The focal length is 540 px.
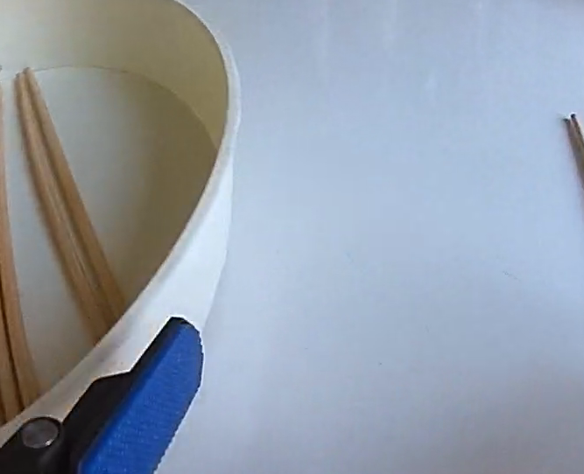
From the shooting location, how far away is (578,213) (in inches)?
10.03

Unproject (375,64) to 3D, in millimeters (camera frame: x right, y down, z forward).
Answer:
(54, -116, 344)

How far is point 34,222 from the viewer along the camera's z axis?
0.237 metres

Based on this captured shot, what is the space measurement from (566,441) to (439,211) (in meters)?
0.130

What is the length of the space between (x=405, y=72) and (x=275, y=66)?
0.088 m

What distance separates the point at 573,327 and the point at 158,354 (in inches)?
7.45

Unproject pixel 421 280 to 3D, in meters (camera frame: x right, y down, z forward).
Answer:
(0.058, 0.020, 0.238)

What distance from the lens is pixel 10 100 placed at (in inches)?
11.75

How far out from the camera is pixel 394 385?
20.8 centimetres

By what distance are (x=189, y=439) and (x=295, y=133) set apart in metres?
0.179

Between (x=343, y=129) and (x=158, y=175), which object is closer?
(x=158, y=175)

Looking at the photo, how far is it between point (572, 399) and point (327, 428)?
10.2cm

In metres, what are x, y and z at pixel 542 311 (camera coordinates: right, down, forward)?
(0.111, 0.036, 0.221)

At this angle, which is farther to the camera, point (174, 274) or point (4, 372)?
point (4, 372)

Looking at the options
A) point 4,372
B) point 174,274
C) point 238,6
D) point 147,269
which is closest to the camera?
point 174,274

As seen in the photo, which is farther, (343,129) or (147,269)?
(343,129)

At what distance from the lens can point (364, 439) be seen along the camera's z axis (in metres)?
0.196

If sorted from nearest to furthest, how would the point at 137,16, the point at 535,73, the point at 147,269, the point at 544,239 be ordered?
the point at 147,269 → the point at 544,239 → the point at 137,16 → the point at 535,73

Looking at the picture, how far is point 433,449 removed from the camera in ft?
0.624

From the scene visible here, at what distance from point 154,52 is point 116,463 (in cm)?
24.9

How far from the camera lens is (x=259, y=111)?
31.8cm

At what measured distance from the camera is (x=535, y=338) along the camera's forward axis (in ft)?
0.701

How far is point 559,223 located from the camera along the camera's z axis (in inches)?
9.90
